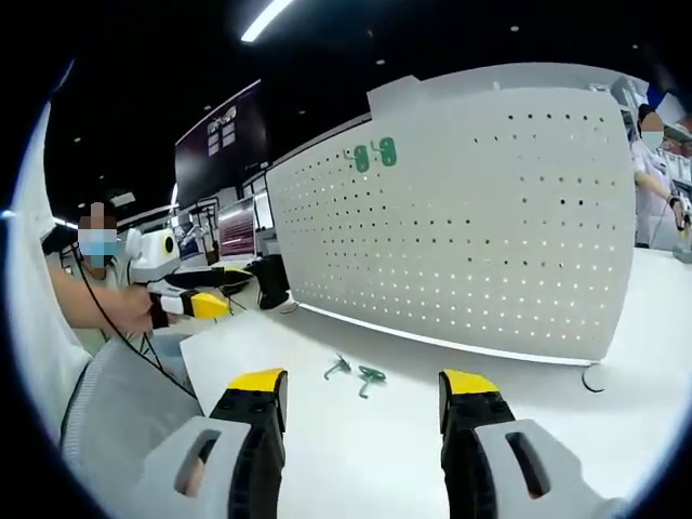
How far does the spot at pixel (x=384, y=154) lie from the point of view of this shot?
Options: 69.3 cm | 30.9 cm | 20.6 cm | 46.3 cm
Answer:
30.9 cm
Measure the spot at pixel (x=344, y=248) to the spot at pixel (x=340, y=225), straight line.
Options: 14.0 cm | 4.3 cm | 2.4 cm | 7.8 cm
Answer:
4.3 cm
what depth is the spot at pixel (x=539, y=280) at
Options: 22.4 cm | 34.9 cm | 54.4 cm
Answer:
22.4 cm
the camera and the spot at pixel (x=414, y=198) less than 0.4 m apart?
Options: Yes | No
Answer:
Yes
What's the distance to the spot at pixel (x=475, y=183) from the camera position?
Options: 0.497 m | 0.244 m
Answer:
0.244 m
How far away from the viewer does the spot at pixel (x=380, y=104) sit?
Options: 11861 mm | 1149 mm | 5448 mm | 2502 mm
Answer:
2502 mm
